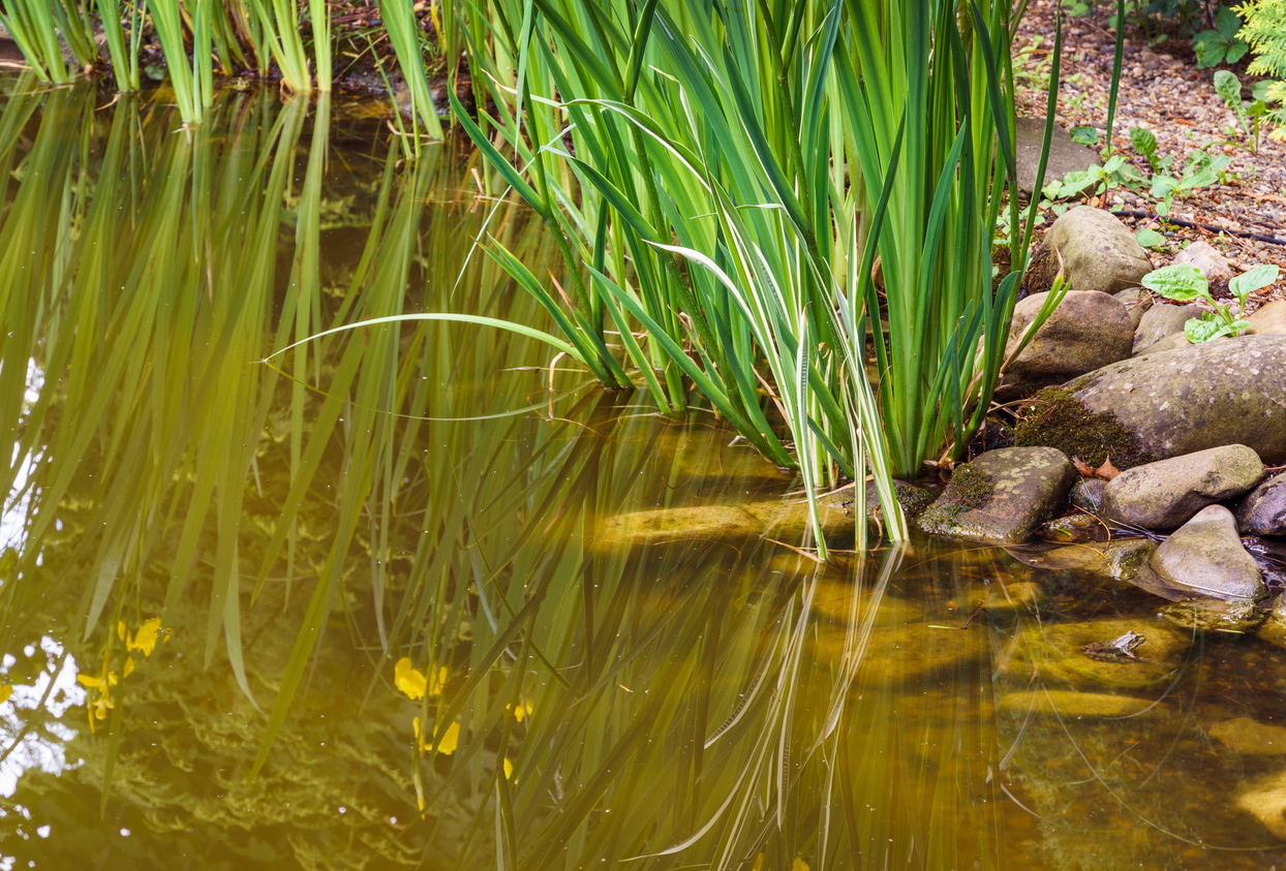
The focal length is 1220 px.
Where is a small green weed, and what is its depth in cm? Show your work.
Location: (1200, 289)
Endpoints: (1142, 284), (1275, 280)
Apparent size = √((1275 − 1142)² + (284 − 280)²) = 133 px
Actual size ≈ 17.4 cm
Distance = focal length × actual size / apparent size = 1220 × 17.4 / 133 = 159.6 cm
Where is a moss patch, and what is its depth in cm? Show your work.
Location: (1078, 431)
Endpoints: (1023, 406), (1155, 459)
Apparent size = √((1155 − 1023)² + (459 − 406)²) = 142 px
Actual size ≈ 16.8 cm
Distance = focal length × actual size / apparent size = 1220 × 16.8 / 142 = 144.3 cm
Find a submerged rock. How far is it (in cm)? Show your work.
Location: (731, 522)
Endpoints: (600, 529), (852, 514)
Apparent size = √((852 − 600)² + (529 − 514)²) = 252 px
Actual size ≈ 27.4 cm
Distance = focal length × actual size / apparent size = 1220 × 27.4 / 252 = 132.7 cm
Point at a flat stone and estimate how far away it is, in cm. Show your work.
Location: (1180, 486)
Endpoints: (1100, 511), (1261, 463)
Apparent size = √((1261 − 1100)² + (511 − 463)²) = 168 px
Actual size ≈ 18.3 cm
Distance = focal length × actual size / apparent size = 1220 × 18.3 / 168 = 132.9 cm
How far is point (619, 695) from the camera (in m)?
1.061
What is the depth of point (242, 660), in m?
1.068
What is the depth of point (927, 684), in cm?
107.7
